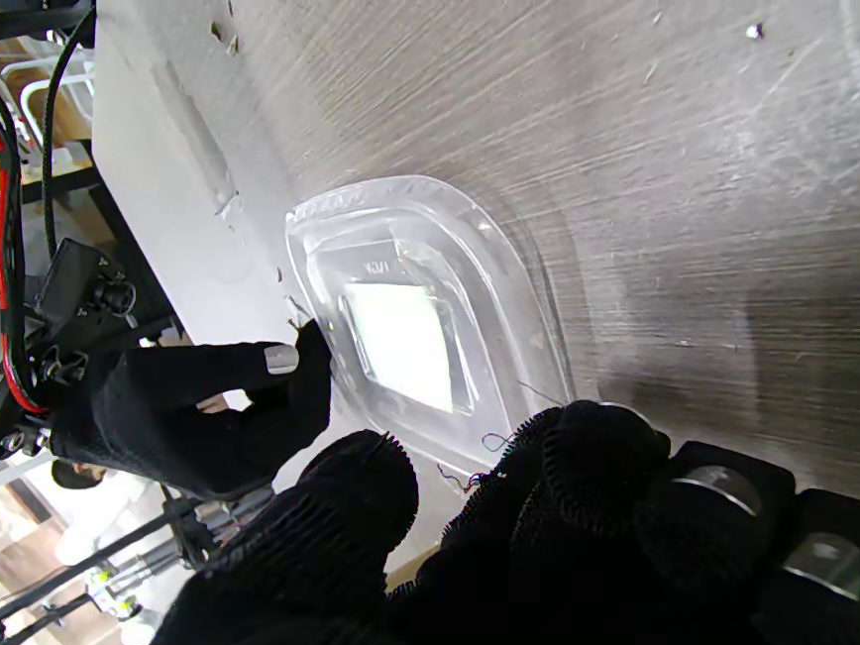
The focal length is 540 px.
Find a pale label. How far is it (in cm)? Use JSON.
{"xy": [428, 327], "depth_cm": 21.3}
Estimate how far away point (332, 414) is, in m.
0.38
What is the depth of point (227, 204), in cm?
34.1
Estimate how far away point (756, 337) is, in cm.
10.9
